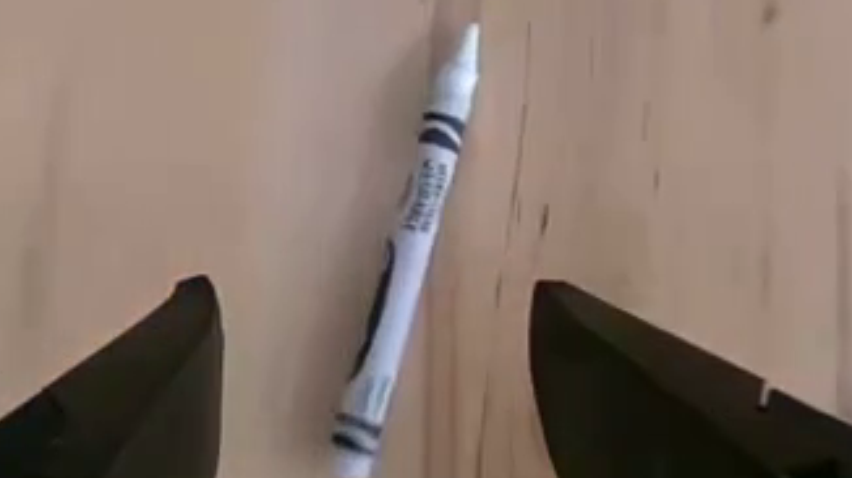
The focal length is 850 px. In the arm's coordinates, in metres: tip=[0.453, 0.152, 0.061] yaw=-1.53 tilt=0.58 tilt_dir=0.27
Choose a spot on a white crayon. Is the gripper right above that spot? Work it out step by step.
White crayon: at (409, 249)
Going straight down, the gripper lands at: (407, 324)
Error right in the image ≈ 0.002 m
Error up in the image ≈ 0.014 m
Image right, in the arm's axes = (cos(yaw), sin(yaw)) = (cos(-1.53), sin(-1.53)) = (0.041, -0.999)
Image up, in the arm's axes = (-sin(yaw), cos(yaw)) = (0.999, 0.041)
Move = error right × image right + error up × image up = 0.002 × (0.041, -0.999) + 0.014 × (0.999, 0.041) = (0.014, -0.001) m
New position = tip + move = (0.453, 0.152) + (0.014, -0.001) = (0.467, 0.151) m
Distance to move = √(0.014² + (-0.001)²) = 0.014 m
Lined up (within 0.02 m)? 0.014 < 0.02, so yes
